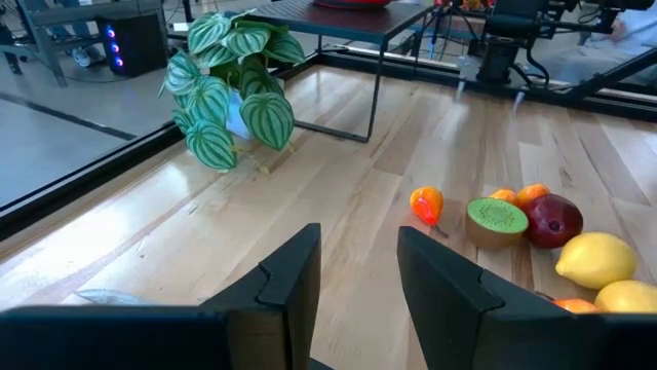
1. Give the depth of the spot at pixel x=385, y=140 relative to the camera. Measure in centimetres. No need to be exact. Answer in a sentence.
In camera coordinates, the spot at pixel x=385, y=140 has a depth of 46 cm.
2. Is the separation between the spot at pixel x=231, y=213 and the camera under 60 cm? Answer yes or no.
yes
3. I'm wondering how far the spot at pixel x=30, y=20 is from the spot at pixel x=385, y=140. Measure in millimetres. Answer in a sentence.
The distance separating the spot at pixel x=385, y=140 and the spot at pixel x=30, y=20 is roughly 3404 mm.
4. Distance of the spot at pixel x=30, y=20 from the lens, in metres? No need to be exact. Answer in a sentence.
From the lens, the spot at pixel x=30, y=20 is about 2.55 m away.
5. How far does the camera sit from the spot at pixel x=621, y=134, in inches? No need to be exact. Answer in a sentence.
Looking through the camera, the spot at pixel x=621, y=134 is about 21 in away.
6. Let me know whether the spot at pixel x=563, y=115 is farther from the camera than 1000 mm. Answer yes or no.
no
